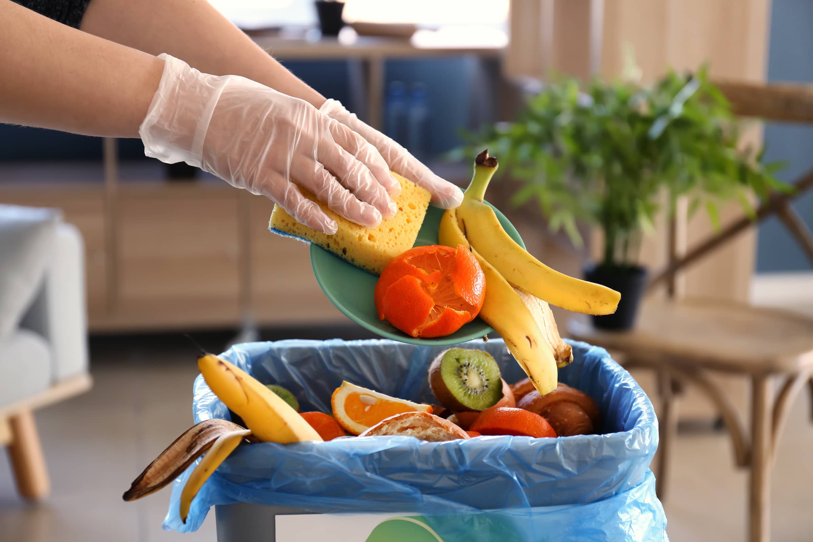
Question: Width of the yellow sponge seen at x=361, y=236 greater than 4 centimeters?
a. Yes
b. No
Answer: a

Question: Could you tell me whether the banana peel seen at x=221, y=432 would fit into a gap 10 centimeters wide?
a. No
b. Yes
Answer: b

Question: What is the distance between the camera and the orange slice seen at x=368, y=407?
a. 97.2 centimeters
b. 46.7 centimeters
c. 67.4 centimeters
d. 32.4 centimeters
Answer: a

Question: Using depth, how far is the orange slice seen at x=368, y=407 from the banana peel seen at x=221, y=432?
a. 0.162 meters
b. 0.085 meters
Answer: a

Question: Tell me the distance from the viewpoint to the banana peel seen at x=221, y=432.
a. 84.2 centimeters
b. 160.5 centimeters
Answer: a

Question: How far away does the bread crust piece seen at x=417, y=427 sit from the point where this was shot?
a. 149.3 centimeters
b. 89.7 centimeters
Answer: b

